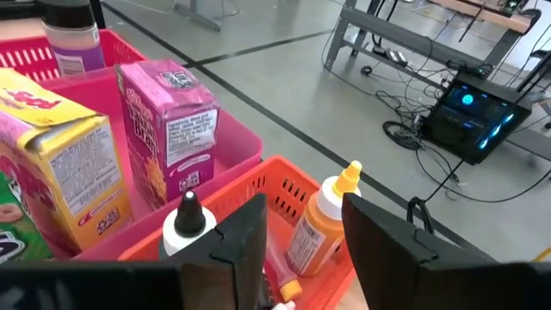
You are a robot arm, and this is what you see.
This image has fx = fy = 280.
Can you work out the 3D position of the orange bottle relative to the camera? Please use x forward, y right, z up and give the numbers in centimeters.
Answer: (19.0, 2.9, -5.4)
